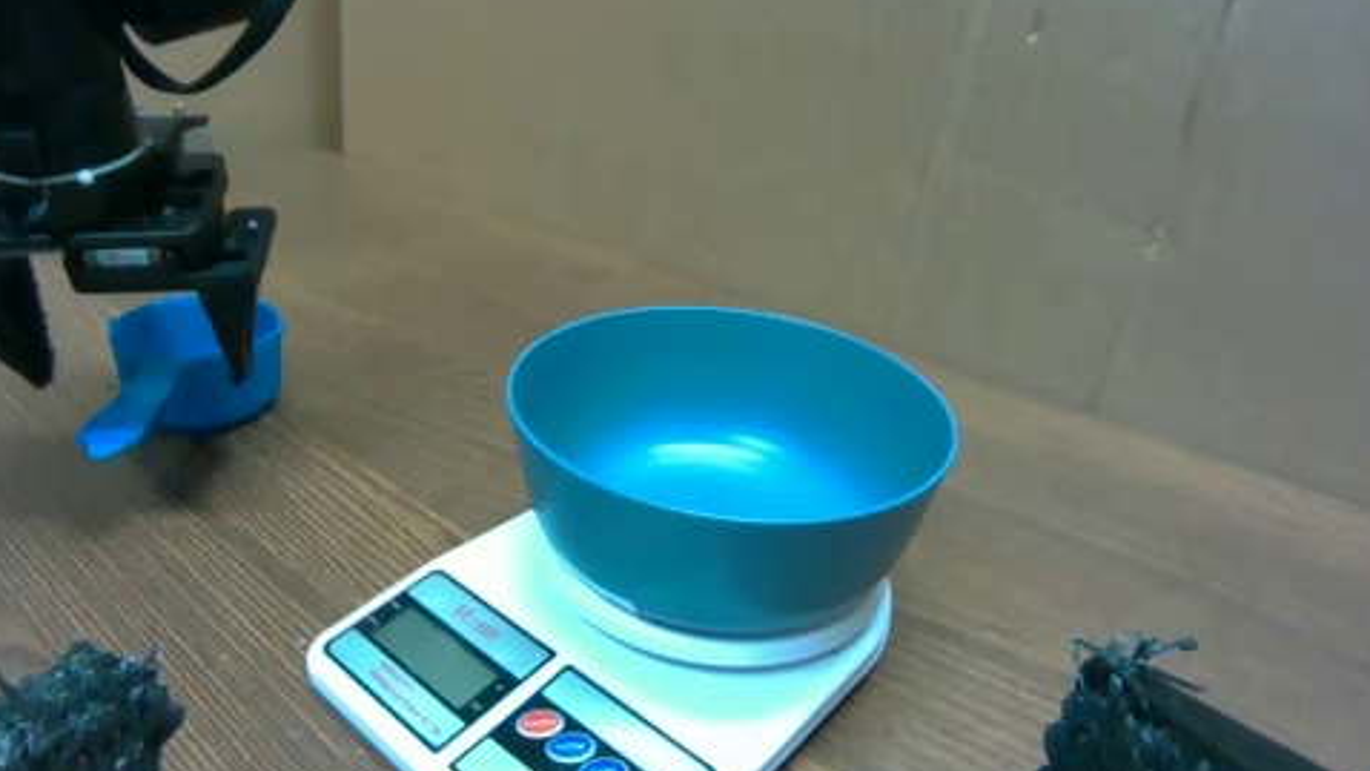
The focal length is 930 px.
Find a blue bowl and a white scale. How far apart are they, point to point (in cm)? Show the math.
Blue bowl: at (735, 439), depth: about 42.5 cm
White scale: at (588, 732), depth: about 30.4 cm
Offset in the image plane: about 10.6 cm
Depth offset = 42.5 - 30.4 = 12.1 cm
Straight-line distance = sqrt(offset in the image plane^2 + depth offset^2) = sqrt(10.6^2 + 12.1^2) = 16.1 cm
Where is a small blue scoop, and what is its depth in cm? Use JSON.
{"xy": [181, 396], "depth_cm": 47.0}
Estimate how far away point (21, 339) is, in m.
0.40
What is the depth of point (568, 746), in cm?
29.9
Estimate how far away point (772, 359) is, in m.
0.42
